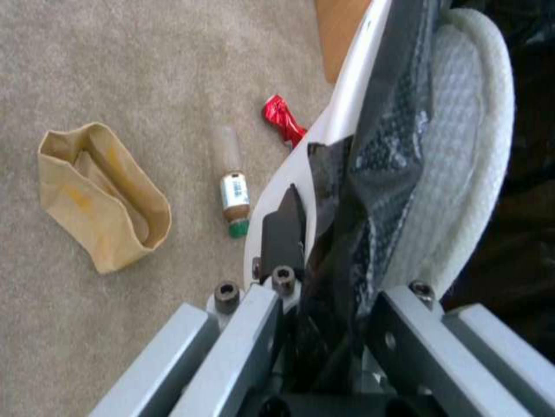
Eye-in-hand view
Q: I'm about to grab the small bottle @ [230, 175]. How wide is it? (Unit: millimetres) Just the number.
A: 50
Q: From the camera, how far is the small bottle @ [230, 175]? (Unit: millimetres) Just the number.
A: 552
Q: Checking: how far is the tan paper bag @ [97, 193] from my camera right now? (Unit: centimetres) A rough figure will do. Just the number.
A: 40
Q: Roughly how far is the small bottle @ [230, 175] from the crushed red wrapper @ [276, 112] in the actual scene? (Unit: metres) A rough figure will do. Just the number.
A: 0.20
